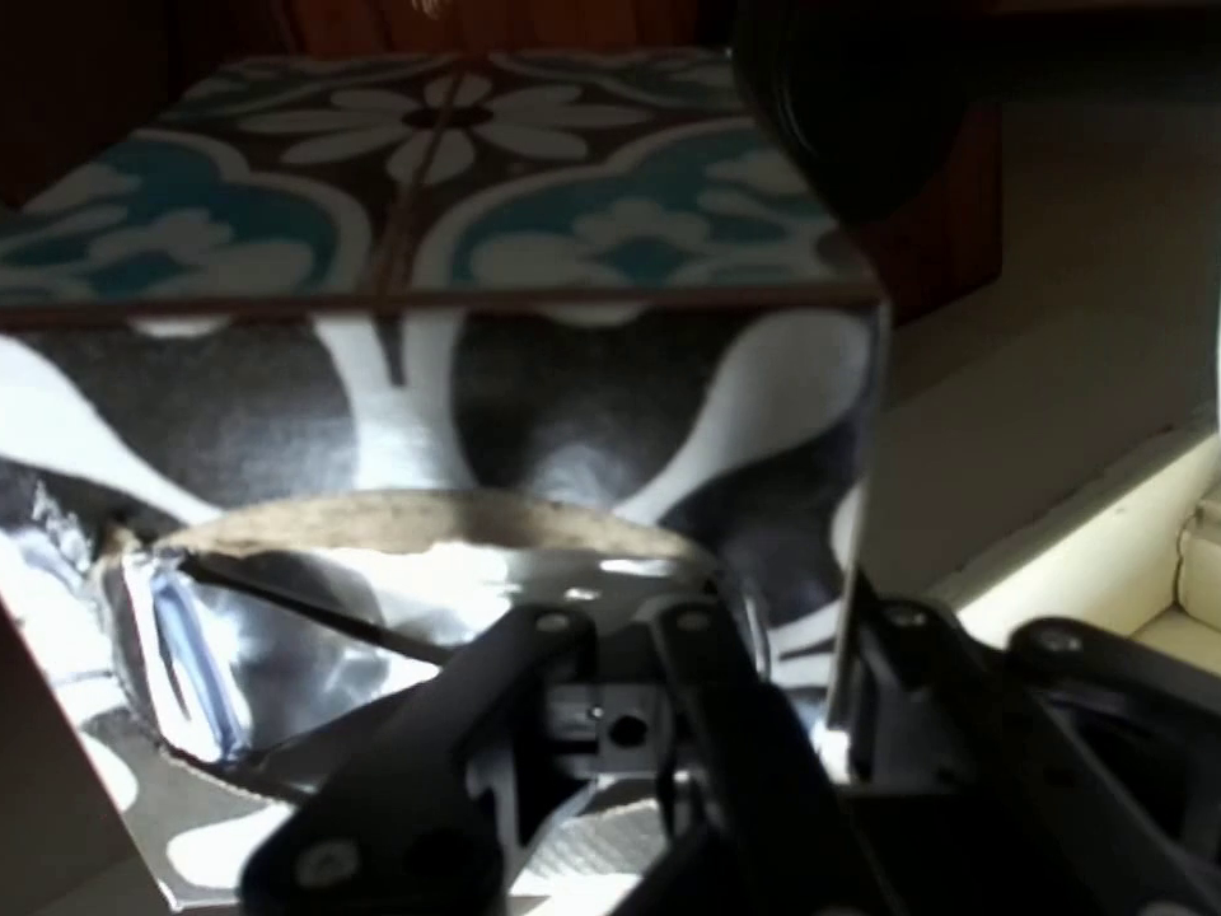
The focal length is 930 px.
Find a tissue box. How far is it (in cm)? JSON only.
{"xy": [415, 345], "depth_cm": 10.3}
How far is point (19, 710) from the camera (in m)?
0.48
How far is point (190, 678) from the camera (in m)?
0.13
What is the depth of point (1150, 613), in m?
0.43
